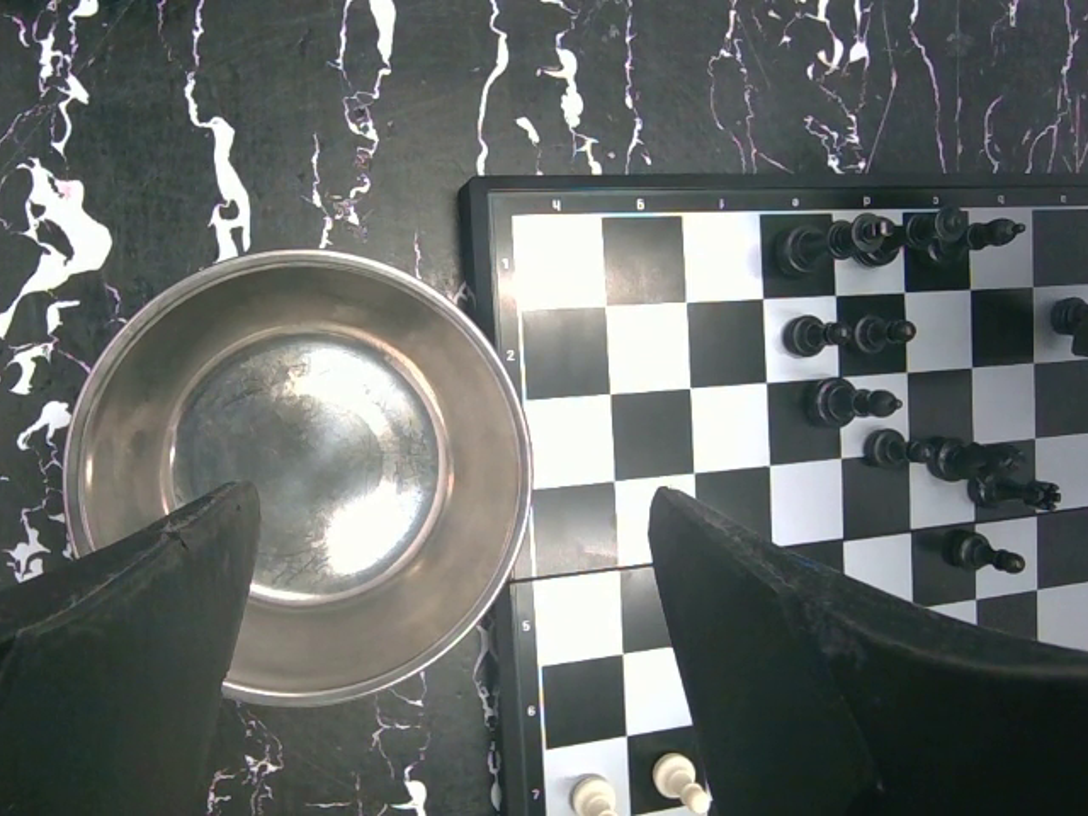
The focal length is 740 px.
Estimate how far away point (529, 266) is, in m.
0.258
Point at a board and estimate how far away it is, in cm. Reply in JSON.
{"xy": [638, 301], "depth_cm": 26.6}
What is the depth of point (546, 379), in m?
0.261
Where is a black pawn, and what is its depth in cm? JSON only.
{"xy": [808, 335], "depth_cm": 27.6}
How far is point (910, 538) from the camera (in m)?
0.295
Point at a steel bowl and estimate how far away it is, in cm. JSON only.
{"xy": [298, 378], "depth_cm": 25.5}
